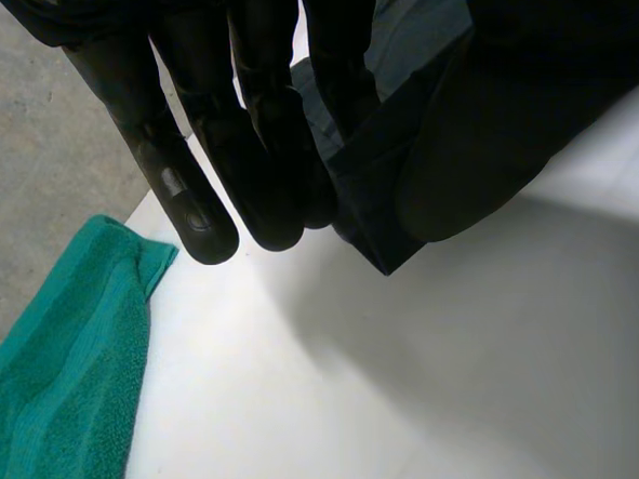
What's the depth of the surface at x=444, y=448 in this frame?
Depth: 0.124 meters.
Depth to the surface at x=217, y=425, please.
That's 0.179 meters.
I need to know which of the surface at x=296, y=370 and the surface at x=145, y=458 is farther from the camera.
The surface at x=145, y=458 is further.
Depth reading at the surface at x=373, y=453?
0.135 meters.
